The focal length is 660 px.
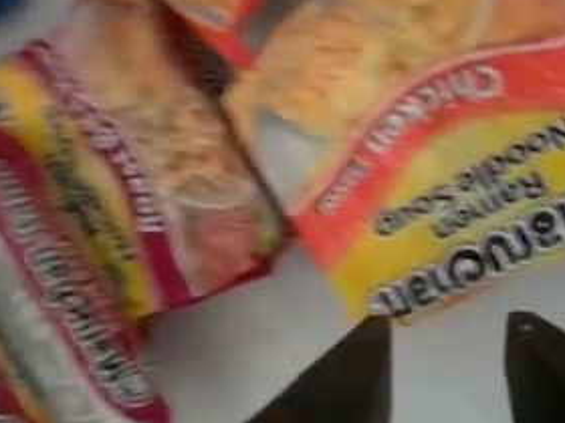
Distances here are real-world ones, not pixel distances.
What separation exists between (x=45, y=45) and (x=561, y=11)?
180 mm

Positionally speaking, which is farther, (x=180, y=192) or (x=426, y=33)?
(x=180, y=192)

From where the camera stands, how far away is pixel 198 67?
0.753 feet

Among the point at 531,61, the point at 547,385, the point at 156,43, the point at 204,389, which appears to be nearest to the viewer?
the point at 547,385

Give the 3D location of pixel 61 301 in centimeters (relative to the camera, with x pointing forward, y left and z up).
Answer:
(24.0, 7.5, -3.2)

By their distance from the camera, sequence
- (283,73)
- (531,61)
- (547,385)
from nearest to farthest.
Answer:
(547,385) → (531,61) → (283,73)

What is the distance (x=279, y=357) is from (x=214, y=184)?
0.089 m

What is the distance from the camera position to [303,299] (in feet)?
0.875

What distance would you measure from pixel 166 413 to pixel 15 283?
0.072 m

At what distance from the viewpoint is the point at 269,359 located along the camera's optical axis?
28.3 centimetres

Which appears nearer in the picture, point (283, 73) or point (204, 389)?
point (283, 73)

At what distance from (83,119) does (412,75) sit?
12.5 cm

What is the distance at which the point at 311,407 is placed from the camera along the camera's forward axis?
7.0 cm

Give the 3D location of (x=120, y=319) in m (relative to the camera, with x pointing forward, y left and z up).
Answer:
(0.251, 0.059, -0.040)

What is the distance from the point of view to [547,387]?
78 mm

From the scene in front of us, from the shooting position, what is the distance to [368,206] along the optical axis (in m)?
0.203

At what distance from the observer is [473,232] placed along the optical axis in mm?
194

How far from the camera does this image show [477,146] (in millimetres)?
186

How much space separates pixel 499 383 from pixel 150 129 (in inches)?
6.24

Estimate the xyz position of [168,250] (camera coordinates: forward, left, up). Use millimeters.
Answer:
(253, 41, -15)

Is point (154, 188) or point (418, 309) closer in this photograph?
point (418, 309)

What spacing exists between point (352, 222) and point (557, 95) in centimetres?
7.3

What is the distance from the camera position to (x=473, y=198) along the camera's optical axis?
19.1cm
